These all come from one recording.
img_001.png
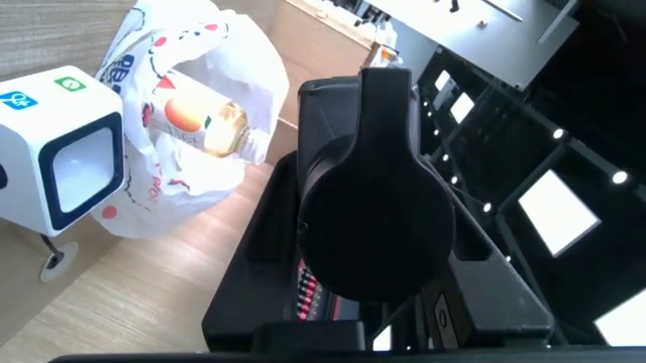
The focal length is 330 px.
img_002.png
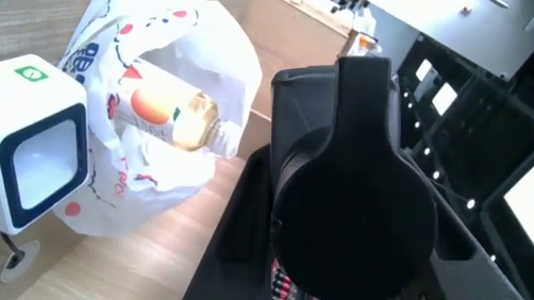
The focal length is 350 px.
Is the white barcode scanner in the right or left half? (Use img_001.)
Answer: left
